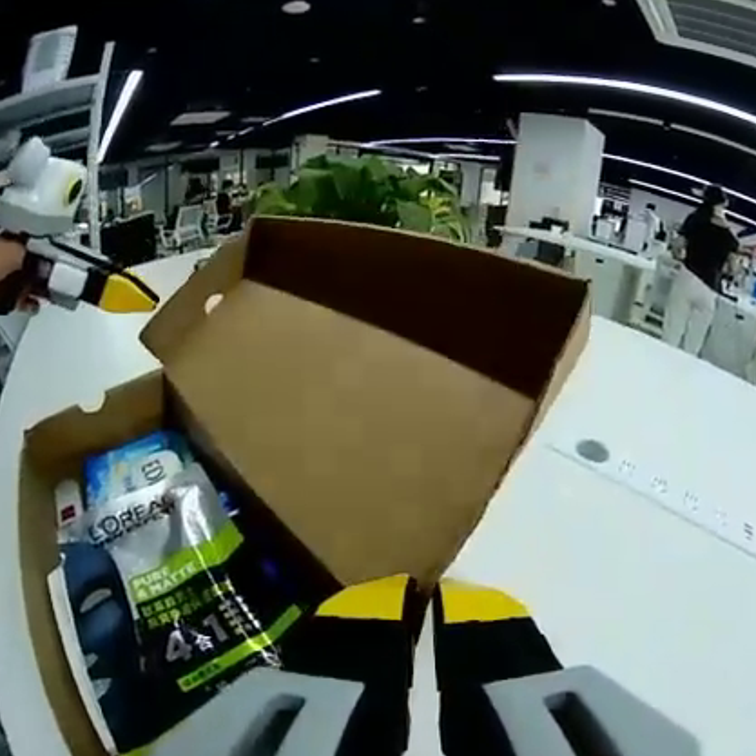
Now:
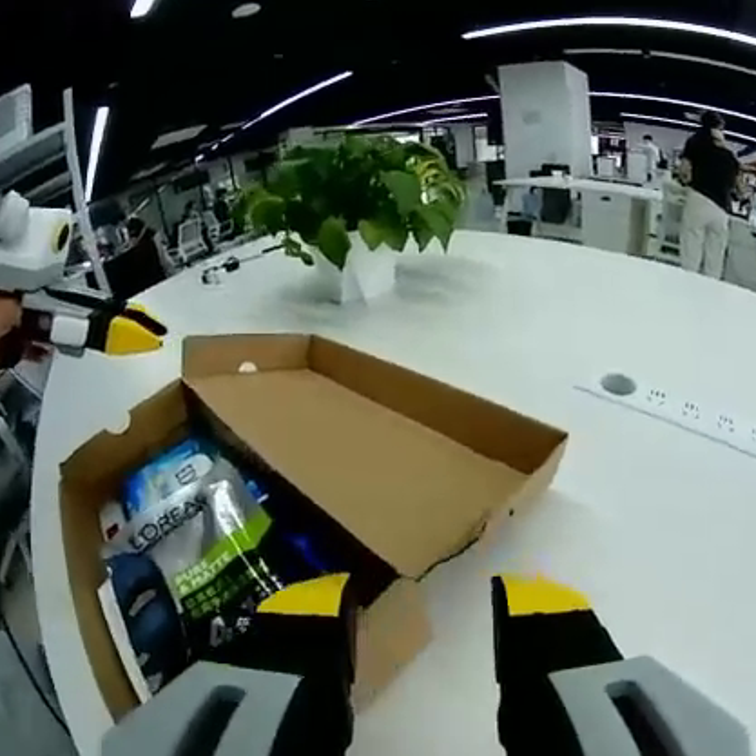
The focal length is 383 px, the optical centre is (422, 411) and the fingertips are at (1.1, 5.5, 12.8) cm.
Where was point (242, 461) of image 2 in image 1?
[214, 468]
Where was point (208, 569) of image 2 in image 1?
[169, 578]
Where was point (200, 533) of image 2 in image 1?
[164, 538]
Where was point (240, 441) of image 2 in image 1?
[218, 449]
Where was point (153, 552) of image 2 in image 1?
[112, 547]
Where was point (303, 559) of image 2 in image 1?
[271, 586]
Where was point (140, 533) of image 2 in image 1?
[100, 524]
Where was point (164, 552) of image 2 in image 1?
[123, 549]
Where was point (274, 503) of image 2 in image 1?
[245, 520]
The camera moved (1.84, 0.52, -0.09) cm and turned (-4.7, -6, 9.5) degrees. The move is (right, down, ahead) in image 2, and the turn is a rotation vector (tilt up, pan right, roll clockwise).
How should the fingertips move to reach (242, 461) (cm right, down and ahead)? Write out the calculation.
Same point in image 1: (214, 468)
Lens distortion: too large to triangulate
Estimated depth ~ 24.1 cm
Right of the camera ~ -12.4 cm
Down from the camera ~ 3.5 cm
From the fingertips = (right, down, depth) - fingertips = (-12.4, 3.5, 24.1) - (1.1, 5.5, 12.8) = (-13.5, -2.0, 11.3) cm
Between the fingers? no
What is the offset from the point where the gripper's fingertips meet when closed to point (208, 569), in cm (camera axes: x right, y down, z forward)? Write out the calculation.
Same point in image 1: (169, 578)
Lens distortion: too large to triangulate
Estimated depth ~ 17.1 cm
Right of the camera ~ -11.6 cm
Down from the camera ~ 8.6 cm
From the fingertips = (right, down, depth) - fingertips = (-11.6, 8.6, 17.1) - (1.1, 5.5, 12.8) = (-12.7, 3.1, 4.3) cm
Between the fingers? no
